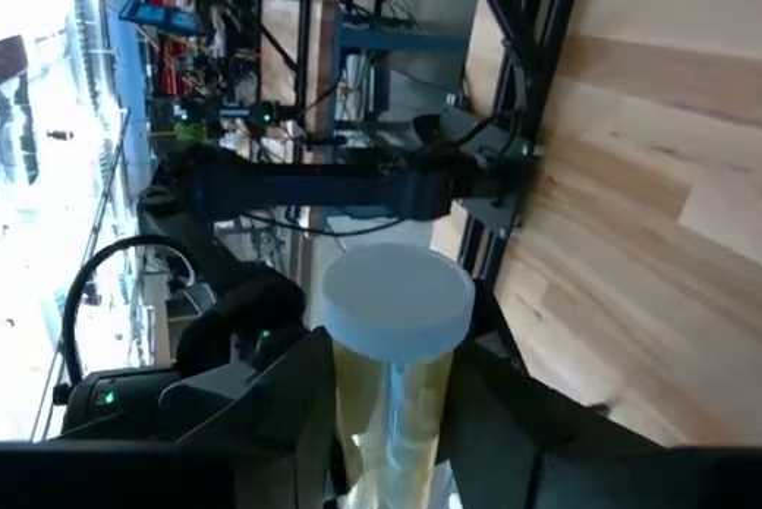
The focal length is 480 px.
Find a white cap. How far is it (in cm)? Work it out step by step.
Pixel: (396, 291)
Edge pixels: (321, 302), (474, 302)
Size in pixels = 474 − 321 = 153 px
Actual size ≈ 2.8 cm
Depth = focal length × actual size ÷ size in pixels = 480 × 2.8 ÷ 153 = 8.8 cm
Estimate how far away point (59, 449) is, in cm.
3.4
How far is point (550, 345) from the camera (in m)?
0.57
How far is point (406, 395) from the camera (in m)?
0.09
